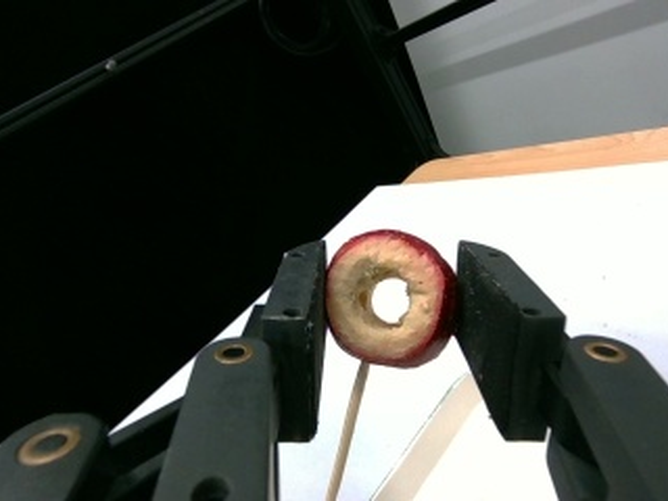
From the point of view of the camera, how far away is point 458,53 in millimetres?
1559

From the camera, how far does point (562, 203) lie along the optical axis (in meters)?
0.37

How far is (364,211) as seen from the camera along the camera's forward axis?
1.901ft

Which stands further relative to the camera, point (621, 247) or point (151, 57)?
point (151, 57)

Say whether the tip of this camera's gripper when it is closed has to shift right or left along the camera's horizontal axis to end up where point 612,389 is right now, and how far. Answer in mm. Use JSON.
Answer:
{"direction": "right", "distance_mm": 22}

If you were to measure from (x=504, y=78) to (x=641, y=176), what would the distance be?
1323mm

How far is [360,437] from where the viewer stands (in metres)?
0.29

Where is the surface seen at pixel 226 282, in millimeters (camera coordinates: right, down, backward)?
(-319, 97, -1371)

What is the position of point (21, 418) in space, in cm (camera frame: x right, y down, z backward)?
(-74.5, 40.2, -111.1)

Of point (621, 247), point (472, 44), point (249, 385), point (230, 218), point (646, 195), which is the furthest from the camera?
point (472, 44)

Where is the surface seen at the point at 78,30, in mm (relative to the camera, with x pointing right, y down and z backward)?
(-608, -525, -1100)

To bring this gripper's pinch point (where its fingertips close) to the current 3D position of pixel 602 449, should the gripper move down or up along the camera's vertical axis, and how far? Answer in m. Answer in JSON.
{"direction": "down", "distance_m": 0.017}

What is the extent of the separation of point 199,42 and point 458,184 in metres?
1.04

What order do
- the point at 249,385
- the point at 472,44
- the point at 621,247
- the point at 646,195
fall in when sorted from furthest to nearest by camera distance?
the point at 472,44, the point at 646,195, the point at 621,247, the point at 249,385

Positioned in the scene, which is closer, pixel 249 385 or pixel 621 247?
pixel 249 385

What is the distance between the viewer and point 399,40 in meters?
1.40

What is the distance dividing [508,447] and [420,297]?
0.606ft

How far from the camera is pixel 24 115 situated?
104.8 centimetres

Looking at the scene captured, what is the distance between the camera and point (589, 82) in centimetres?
133.8

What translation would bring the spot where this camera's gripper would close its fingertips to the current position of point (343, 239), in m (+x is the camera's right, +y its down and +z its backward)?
(-0.002, -0.020, -0.430)

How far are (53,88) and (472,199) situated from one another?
1.05 metres

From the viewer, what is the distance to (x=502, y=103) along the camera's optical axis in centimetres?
156.2

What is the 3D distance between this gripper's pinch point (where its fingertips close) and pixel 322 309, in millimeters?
30

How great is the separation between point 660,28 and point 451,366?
4.417 feet

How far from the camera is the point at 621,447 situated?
4.9 cm

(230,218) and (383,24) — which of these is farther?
(383,24)

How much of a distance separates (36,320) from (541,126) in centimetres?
159.3
